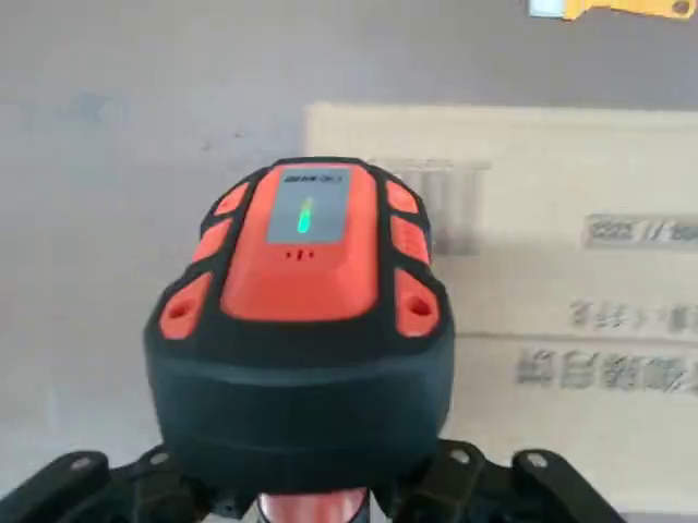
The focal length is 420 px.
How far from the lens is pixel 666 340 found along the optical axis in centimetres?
19.7

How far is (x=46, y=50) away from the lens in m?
0.41

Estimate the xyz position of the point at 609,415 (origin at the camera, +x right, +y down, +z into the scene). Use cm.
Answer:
(12.6, 7.4, 20.5)

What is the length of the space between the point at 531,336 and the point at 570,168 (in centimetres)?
7.9

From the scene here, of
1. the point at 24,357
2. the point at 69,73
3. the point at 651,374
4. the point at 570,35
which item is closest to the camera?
the point at 651,374

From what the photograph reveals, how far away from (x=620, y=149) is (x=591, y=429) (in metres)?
0.13

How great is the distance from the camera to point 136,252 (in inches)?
17.53

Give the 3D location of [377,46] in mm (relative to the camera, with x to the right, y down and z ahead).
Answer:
(24, -210, 399)

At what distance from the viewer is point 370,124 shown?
188 mm

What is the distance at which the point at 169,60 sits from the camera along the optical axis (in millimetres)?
409

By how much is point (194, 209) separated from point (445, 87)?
0.913 feet

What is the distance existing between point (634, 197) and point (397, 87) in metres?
0.27

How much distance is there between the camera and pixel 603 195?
0.617 feet

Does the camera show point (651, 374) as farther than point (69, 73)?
No

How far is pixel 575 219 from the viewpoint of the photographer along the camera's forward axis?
19.0 cm

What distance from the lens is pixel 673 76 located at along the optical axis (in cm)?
39.3

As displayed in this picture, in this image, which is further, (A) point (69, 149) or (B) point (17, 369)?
(B) point (17, 369)
